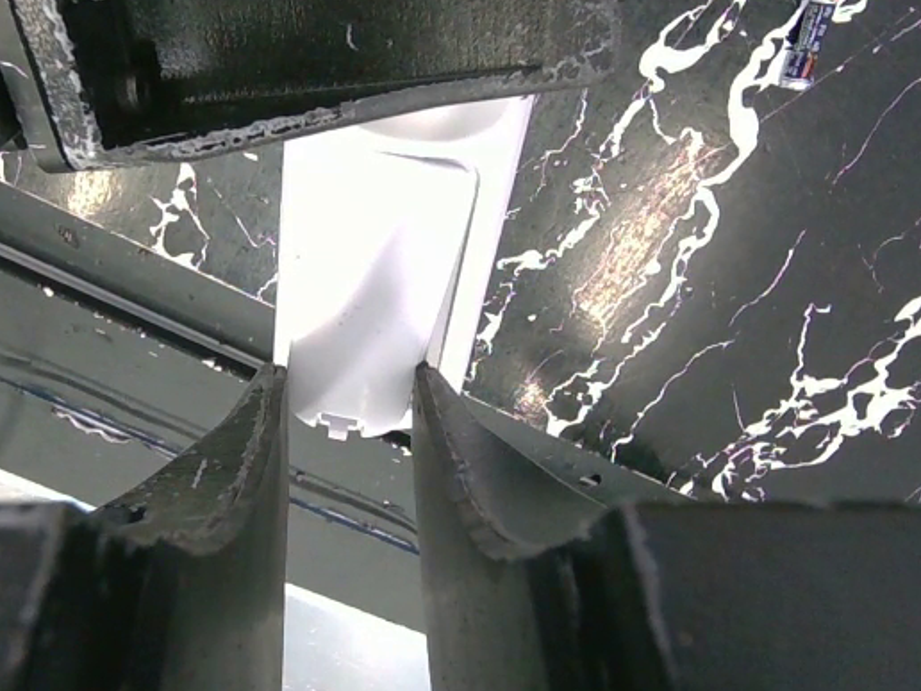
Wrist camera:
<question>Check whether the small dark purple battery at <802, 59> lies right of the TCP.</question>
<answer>Yep.</answer>
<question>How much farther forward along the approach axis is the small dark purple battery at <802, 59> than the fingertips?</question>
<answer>About 16.6 centimetres.</answer>
